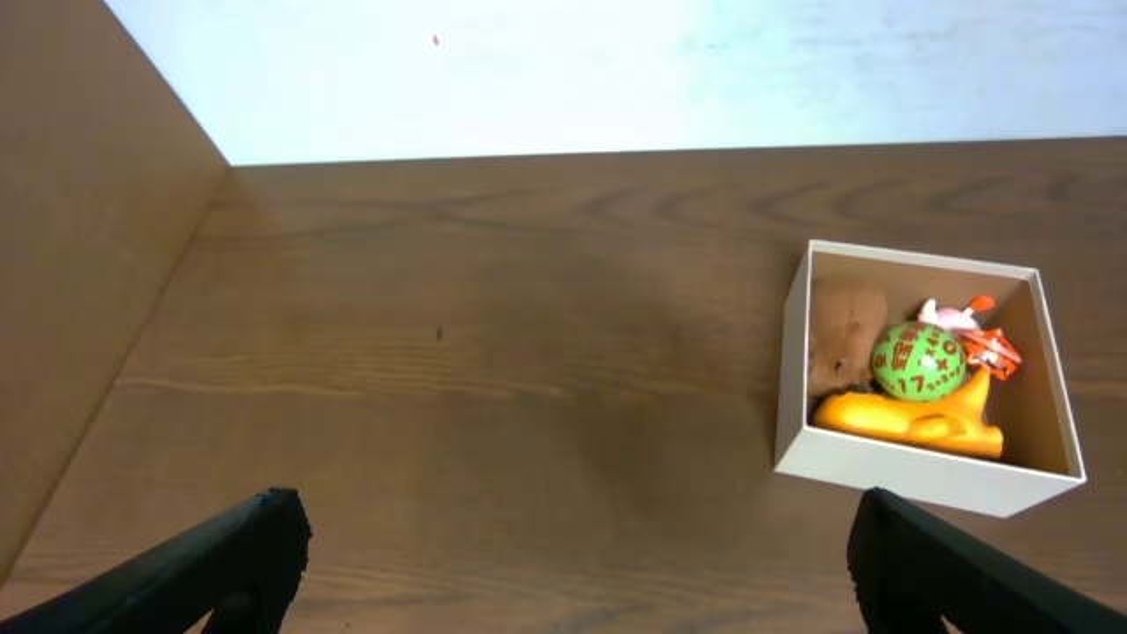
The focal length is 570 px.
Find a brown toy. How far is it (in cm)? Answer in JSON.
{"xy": [847, 300], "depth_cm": 48.9}
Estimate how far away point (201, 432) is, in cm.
58.5
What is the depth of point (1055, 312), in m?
0.56
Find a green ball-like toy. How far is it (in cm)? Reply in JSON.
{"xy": [918, 353], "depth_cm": 44.1}
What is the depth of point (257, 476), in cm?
55.1
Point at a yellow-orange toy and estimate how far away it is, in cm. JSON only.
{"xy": [941, 423], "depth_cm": 43.9}
